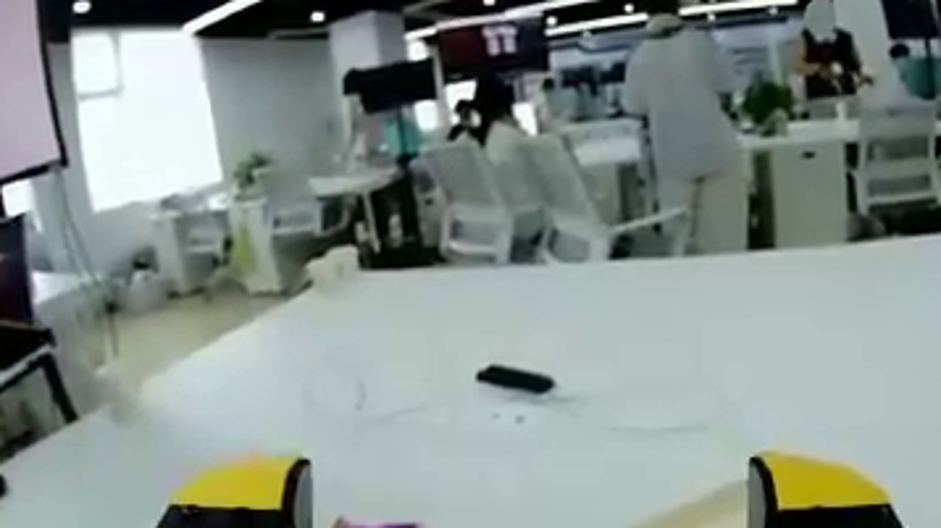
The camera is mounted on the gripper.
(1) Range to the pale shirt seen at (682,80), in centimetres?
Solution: Close to 224.1 cm.
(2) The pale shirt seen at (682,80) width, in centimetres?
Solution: Close to 41.6 cm.
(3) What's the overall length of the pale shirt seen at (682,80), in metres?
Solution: It's 0.643 m long.
